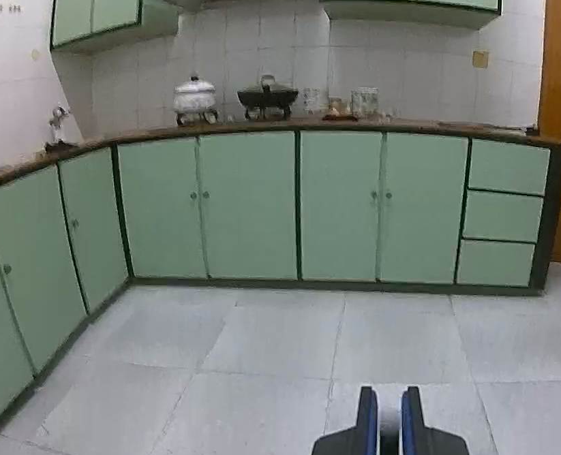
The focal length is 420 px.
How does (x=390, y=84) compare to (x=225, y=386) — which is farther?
(x=390, y=84)

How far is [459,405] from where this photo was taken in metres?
1.134

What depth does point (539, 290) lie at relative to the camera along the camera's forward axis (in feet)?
5.711

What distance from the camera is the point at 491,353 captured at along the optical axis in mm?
1382

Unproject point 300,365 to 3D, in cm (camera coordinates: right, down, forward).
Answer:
(6.1, 48.6, 143.5)

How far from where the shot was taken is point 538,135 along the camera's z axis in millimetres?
1594

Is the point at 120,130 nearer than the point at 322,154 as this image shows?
No

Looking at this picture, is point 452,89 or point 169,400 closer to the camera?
point 169,400

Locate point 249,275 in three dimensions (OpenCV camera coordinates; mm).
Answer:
(-156, 230, 2051)

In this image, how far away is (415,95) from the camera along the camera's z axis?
213.0 centimetres

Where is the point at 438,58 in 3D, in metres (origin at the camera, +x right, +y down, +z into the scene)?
(0.794, -0.952, 2.046)

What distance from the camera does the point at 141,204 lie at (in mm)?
2055

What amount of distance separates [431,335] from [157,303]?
4.225 feet

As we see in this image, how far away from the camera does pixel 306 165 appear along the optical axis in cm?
182.4

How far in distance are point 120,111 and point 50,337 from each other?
5.040ft

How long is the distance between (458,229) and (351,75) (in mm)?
1035

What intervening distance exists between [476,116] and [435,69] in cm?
34.5

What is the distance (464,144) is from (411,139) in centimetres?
22.9

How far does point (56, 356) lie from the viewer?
157.9cm

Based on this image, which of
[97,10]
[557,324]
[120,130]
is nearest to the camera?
[557,324]

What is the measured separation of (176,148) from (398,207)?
3.490ft

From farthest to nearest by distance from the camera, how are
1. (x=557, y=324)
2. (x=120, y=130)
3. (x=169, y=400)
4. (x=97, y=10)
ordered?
(x=120, y=130) > (x=97, y=10) > (x=557, y=324) > (x=169, y=400)

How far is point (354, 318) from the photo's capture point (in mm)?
1719
